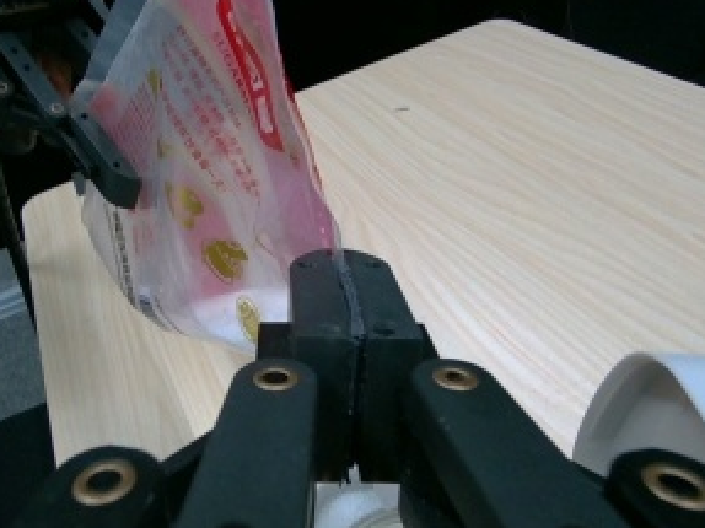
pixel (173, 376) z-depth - 0.33 m
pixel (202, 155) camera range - 0.16 m
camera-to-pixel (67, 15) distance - 0.23 m
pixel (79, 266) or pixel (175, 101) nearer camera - Pixel (175, 101)
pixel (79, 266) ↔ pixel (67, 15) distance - 0.24 m
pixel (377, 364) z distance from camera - 0.08 m
